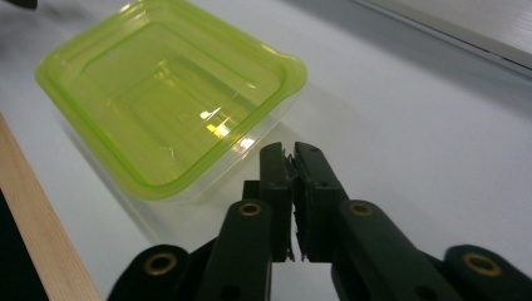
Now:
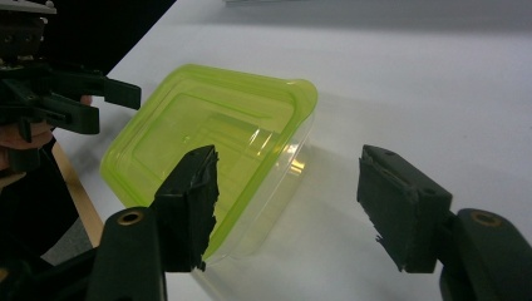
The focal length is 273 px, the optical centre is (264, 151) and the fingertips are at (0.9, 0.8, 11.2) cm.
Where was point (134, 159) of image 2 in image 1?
[85, 75]
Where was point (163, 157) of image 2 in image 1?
[125, 83]
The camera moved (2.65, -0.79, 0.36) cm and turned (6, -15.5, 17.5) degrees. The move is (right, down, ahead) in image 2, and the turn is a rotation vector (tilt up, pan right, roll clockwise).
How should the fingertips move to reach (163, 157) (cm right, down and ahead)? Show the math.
In image 1: (125, 83)
Lens distortion: small
Without the rotation = (125, 83) rotated by (-6, 15.5, -17.5) degrees = (201, 147)
Disparity in x = 201 - 163 = 38 px
Pixels from centre = 201 - 264 = -63 px
Depth = (focal length × move right - pixels from centre × move ahead) / disparity = (273 × 2.65 - (-63) × 0.36) / 38 = (723.45 - (-22.68)) / 38 = 746.13 / 38 = 19.6 cm
Right of the camera = (x - centre x) × depth / focal length = (163 - 264) × 19.6 / 273 = -7.3 cm
Down from the camera = (y - centre y) × depth / focal length = (157 - 151) × 19.6 / 273 = 0.4 cm
From the fingertips = (right, down, depth) - fingertips = (-7.3, 0.4, 19.6) - (0.9, 0.8, 11.2) = (-8.2, -0.4, 8.4) cm
Between the fingers? no
